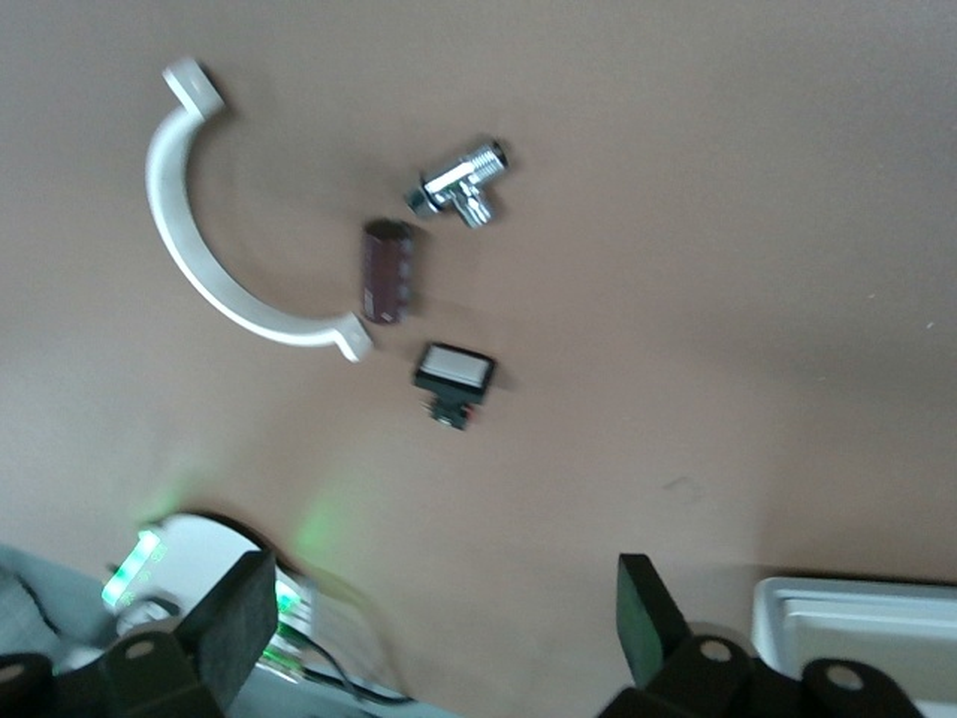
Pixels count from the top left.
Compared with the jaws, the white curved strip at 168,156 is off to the left.
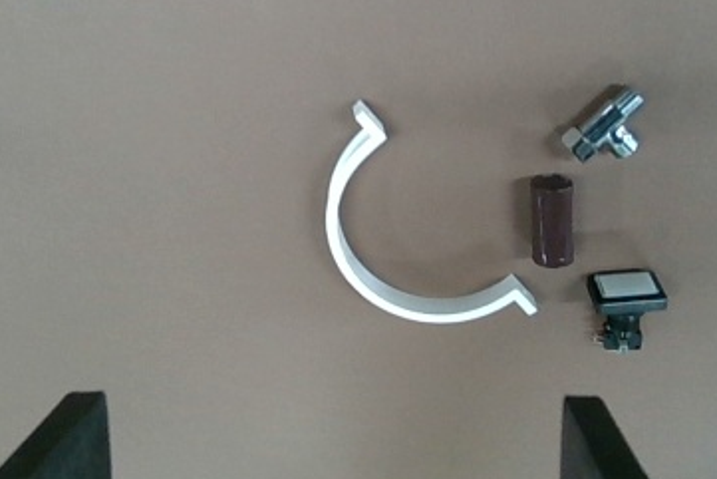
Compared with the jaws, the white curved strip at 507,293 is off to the right.
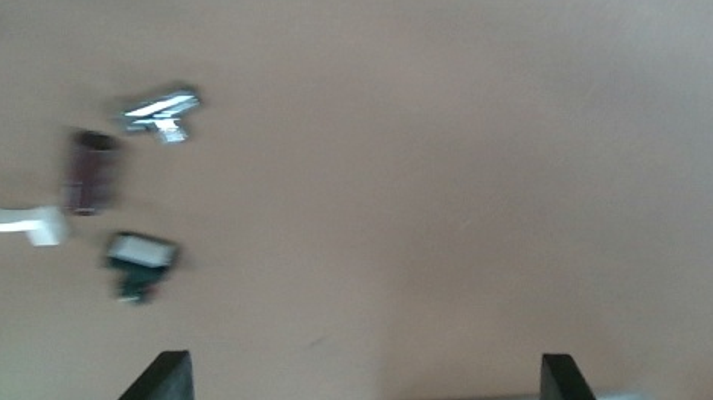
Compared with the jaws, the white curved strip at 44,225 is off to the left.
